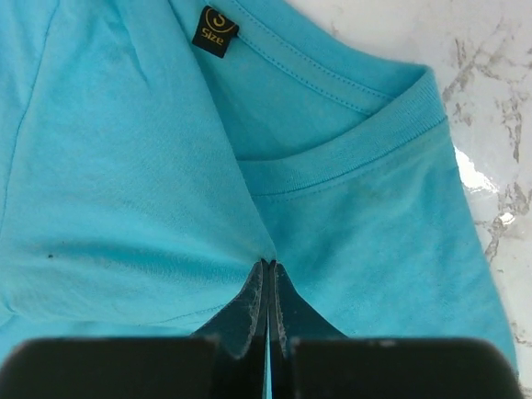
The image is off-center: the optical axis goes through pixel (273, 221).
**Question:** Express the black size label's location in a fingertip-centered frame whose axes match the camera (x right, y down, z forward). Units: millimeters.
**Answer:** (-22, -99, -1)

